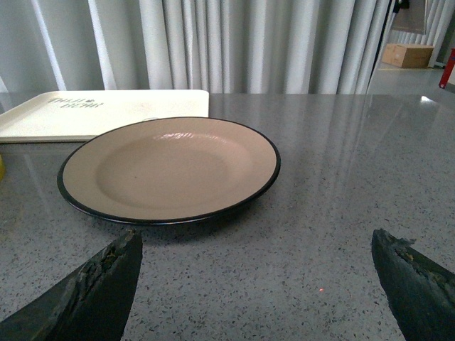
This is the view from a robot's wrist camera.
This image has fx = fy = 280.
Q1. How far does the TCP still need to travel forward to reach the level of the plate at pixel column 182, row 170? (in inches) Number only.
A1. 8.7

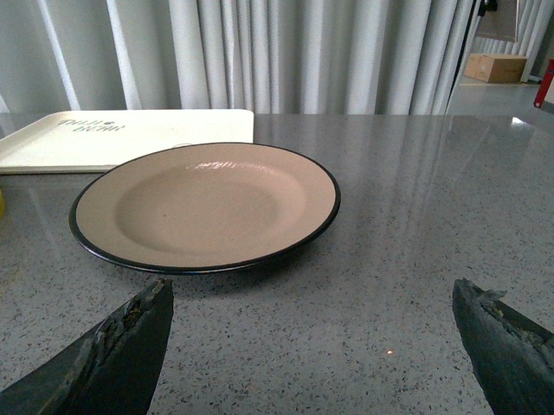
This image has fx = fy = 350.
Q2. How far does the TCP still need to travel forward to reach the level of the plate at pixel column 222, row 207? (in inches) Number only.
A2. 8.7

